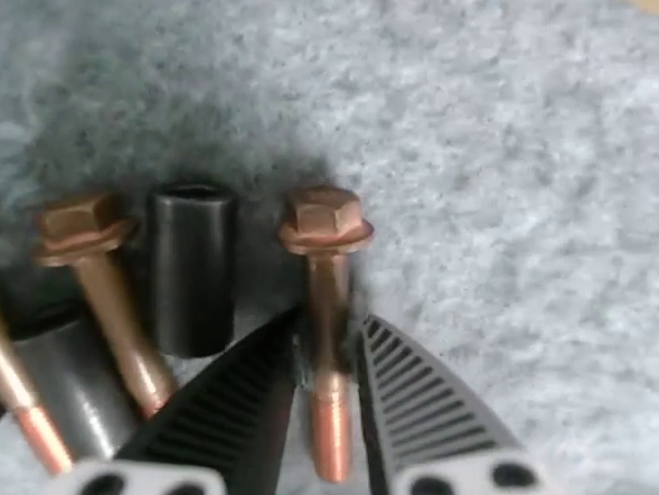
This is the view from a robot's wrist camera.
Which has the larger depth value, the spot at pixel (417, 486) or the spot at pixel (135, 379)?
The spot at pixel (135, 379)
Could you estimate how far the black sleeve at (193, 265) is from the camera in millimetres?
Approx. 89mm
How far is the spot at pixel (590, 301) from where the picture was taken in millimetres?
Approx. 108mm
